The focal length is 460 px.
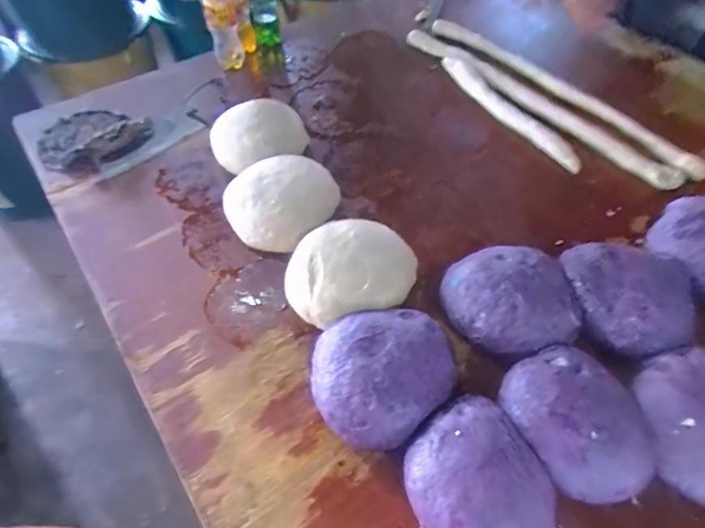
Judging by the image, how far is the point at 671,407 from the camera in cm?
48.0

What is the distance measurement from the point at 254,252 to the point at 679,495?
58.1 centimetres

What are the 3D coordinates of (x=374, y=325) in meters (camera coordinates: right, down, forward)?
(0.026, 0.072, 0.534)

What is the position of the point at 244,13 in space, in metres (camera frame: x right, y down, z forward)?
(-0.218, -0.503, 0.926)

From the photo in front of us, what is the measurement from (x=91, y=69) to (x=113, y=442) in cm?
130.8

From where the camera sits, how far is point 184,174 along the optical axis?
2.553 feet

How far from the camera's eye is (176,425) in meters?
0.527

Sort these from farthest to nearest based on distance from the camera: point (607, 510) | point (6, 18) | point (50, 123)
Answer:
point (6, 18) → point (50, 123) → point (607, 510)

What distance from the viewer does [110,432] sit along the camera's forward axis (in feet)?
4.576

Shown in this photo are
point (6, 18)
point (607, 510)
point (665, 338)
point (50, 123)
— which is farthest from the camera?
point (6, 18)

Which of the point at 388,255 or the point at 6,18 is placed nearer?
the point at 388,255

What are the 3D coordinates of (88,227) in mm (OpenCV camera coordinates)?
(-417, -57, 721)

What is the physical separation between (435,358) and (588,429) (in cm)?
16.6

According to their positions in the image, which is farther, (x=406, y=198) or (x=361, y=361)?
(x=406, y=198)

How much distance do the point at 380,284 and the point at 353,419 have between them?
0.176 m

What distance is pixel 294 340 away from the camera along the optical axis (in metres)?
0.599

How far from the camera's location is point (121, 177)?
79.9 cm

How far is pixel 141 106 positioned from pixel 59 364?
1.028m

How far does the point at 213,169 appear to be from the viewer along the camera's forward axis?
31.25 inches

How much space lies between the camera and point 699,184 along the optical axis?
730mm

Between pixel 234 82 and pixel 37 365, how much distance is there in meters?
1.160

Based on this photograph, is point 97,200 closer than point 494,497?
No

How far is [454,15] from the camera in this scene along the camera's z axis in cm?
108.0
